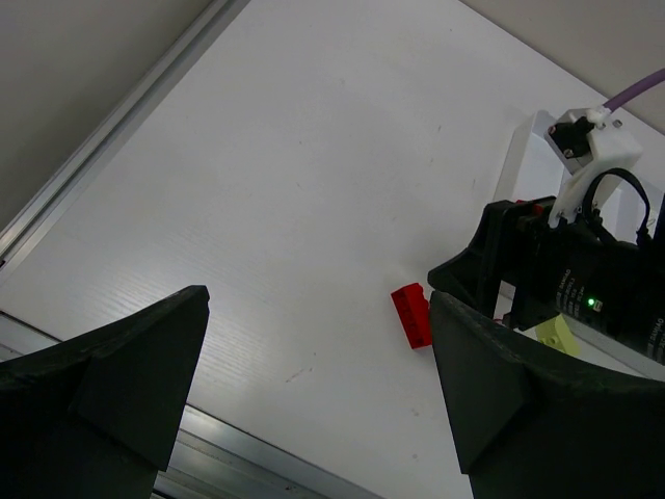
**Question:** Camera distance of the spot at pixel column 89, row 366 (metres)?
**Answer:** Roughly 0.078 metres

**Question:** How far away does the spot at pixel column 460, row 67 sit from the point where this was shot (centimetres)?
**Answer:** Roughly 59.7 centimetres

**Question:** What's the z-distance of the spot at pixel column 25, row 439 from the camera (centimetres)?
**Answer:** Roughly 6.2 centimetres

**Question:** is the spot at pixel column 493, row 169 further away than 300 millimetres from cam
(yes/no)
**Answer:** Yes

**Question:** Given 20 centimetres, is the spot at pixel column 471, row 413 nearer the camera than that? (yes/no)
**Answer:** Yes

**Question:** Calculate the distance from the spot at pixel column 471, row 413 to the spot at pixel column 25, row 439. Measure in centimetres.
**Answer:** Roughly 9.4 centimetres

